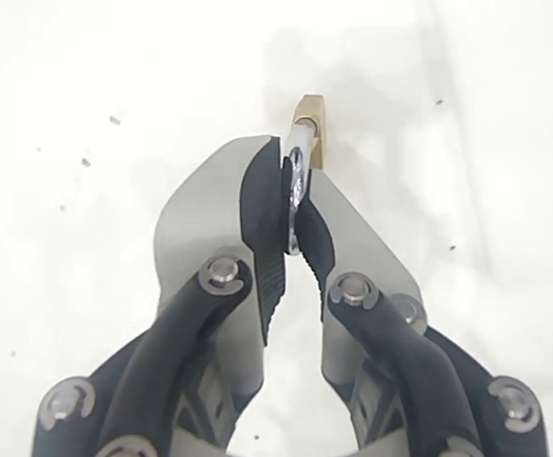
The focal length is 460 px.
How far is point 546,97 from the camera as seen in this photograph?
156mm

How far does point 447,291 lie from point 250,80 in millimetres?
119

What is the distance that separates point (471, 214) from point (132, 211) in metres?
0.141

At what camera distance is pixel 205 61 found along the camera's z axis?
17.1 centimetres

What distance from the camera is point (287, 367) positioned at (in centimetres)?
21.5

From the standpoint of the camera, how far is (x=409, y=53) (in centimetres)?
15.9

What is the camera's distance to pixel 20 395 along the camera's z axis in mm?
243

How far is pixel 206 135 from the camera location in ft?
0.596

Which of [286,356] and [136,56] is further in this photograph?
[286,356]

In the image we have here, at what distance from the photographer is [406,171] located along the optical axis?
174 mm

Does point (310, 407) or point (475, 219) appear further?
point (310, 407)

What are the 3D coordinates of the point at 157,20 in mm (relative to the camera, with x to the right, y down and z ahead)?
(-46, -80, 169)

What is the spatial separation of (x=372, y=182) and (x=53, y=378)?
185 mm

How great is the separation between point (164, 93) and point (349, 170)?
0.080 metres

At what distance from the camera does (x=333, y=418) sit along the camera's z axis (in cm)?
22.2

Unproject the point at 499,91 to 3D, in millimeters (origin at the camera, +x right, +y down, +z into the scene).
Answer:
(82, -50, 158)

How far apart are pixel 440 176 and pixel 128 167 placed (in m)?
0.127

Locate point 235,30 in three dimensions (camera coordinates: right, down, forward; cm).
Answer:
(-1.6, -7.5, 16.6)

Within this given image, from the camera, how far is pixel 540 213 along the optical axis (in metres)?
0.172

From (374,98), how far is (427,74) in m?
0.021
